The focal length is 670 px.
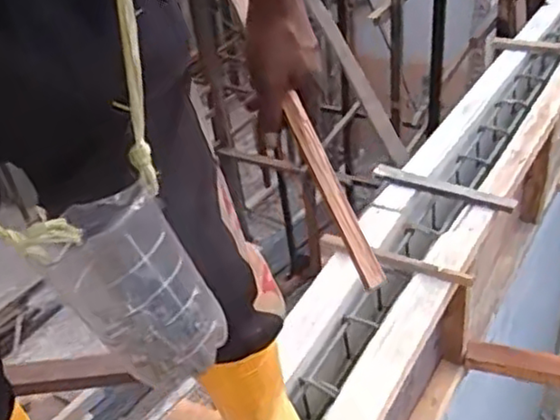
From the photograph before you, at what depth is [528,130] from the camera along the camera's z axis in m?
1.59

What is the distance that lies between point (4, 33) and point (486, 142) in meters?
1.52

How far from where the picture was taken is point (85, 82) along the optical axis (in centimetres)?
46.6

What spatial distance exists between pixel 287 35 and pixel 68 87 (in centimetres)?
18.6

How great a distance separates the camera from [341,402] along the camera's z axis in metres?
1.06

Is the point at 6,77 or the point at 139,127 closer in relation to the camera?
the point at 139,127

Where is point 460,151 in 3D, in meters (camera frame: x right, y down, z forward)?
(0.447, -0.143, 1.662)

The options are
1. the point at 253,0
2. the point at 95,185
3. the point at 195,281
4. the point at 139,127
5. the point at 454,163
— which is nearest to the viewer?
the point at 139,127

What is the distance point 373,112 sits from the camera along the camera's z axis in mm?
2471

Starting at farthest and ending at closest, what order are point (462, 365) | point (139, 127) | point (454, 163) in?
point (454, 163), point (462, 365), point (139, 127)

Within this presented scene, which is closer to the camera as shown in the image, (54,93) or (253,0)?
(54,93)

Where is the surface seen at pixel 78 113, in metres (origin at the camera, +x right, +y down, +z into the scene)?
(-0.141, -0.067, 0.474)

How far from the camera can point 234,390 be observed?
71.9cm

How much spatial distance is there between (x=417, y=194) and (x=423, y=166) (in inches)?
12.55

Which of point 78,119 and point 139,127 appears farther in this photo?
point 78,119

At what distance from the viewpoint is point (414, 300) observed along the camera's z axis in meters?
1.20

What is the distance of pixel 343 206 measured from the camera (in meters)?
0.57

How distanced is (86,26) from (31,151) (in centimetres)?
9.9

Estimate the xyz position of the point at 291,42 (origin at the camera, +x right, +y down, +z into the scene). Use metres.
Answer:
(0.010, -0.138, 0.565)

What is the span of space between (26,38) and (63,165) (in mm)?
89

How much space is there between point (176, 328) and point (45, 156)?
0.607ft

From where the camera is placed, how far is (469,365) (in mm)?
1442

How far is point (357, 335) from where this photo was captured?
125.6 centimetres
